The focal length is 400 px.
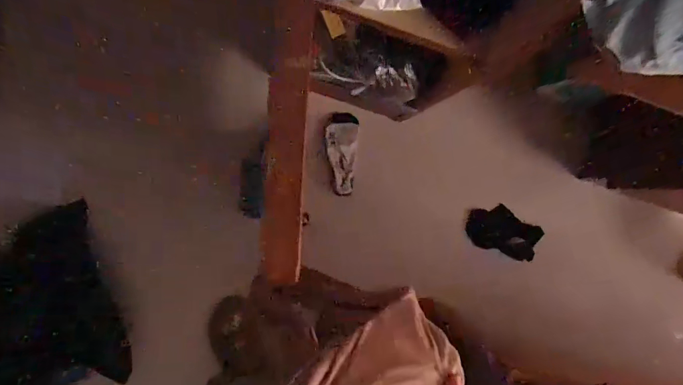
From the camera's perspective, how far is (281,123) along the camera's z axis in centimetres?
83.9

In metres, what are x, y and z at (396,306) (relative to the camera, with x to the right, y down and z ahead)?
(0.058, 0.121, 0.431)

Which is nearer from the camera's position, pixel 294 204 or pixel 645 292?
pixel 294 204

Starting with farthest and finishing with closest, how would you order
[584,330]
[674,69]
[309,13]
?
[584,330], [309,13], [674,69]

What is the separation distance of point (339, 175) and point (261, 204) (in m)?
0.206

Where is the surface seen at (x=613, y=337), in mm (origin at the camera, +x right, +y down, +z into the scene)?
(1265, 674, 1882)

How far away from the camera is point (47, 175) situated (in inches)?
20.69

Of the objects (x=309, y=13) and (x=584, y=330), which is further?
(x=584, y=330)

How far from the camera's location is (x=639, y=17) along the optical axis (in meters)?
0.284

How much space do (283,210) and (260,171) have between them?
0.098m

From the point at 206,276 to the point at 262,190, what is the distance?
0.212 meters

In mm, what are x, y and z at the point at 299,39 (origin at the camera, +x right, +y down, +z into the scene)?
(-81, -296, 782)

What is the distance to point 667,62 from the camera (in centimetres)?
30.6

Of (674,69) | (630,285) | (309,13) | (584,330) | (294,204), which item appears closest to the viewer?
(674,69)

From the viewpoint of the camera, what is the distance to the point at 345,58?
2.629 feet

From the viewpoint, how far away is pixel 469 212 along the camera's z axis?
3.425 feet

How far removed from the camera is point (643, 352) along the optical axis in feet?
5.940

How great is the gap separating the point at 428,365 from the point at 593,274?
5.568ft

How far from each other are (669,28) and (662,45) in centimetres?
1.9

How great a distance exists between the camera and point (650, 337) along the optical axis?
176.6cm

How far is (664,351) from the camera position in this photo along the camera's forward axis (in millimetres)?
1713

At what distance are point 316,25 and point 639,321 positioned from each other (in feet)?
6.245

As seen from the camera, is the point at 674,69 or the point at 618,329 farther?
the point at 618,329
